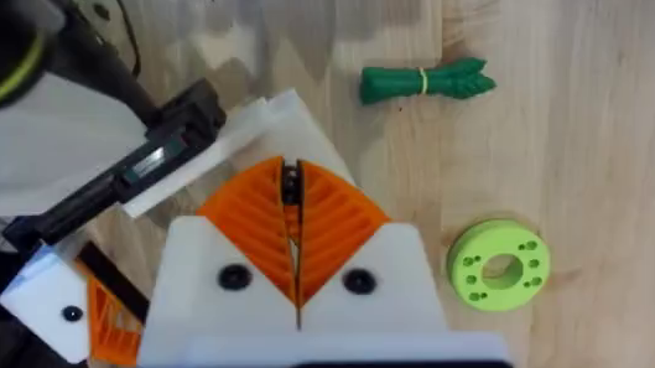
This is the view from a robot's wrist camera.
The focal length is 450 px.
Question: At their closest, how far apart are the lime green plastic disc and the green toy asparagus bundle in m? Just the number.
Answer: 0.120

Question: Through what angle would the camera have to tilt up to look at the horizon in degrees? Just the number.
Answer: 68

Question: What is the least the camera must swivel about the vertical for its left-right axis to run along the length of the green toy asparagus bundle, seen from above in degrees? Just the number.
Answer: 4

